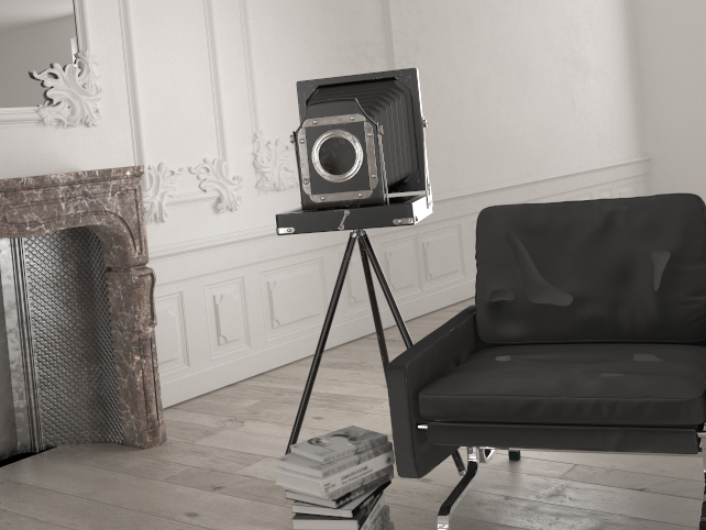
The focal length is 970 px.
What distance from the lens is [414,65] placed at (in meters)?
6.84

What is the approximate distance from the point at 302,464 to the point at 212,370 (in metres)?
2.45

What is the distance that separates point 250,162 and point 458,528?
9.39 ft

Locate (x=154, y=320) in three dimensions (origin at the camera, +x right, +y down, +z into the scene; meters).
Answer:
(-0.88, 0.24, 4.37)

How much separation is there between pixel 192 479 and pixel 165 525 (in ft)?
1.45

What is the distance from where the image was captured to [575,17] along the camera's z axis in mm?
8969

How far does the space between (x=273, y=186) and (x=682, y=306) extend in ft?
9.44

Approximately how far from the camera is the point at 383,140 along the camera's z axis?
3584mm

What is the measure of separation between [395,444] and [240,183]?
8.94ft

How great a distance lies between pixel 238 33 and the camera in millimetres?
5433

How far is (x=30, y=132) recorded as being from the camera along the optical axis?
4.38 m

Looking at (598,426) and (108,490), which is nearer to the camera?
(598,426)

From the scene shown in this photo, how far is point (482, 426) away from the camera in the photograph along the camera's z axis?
2841 mm

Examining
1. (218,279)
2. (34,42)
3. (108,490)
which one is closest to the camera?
(108,490)

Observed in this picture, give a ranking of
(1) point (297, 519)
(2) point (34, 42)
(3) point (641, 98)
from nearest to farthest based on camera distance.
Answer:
1. (1) point (297, 519)
2. (2) point (34, 42)
3. (3) point (641, 98)

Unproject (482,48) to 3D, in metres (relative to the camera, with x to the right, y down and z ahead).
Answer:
(1.03, -1.71, 7.60)

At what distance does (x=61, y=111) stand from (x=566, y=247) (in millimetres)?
2433

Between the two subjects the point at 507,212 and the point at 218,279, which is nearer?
the point at 507,212

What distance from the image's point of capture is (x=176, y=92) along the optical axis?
5.07m

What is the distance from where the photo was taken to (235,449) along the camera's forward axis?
4253 mm

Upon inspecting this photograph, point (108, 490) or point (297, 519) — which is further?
point (108, 490)

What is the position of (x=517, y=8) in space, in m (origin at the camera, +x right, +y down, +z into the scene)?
(1.40, -2.17, 8.07)

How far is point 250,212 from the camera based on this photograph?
5.52m
